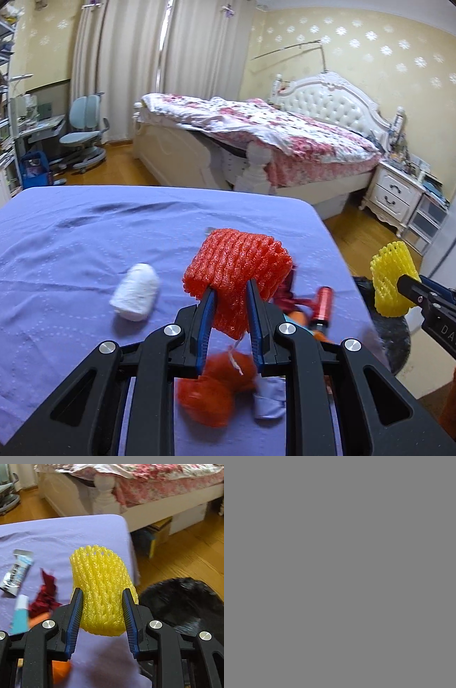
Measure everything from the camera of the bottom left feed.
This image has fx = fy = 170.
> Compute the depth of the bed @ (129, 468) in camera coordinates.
Close to 0.66m.
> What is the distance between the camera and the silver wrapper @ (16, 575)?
Approximately 0.26m.
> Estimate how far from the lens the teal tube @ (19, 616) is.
Roughly 0.18m.
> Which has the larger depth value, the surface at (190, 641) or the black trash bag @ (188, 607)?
Looks like the black trash bag @ (188, 607).
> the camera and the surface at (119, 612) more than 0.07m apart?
yes
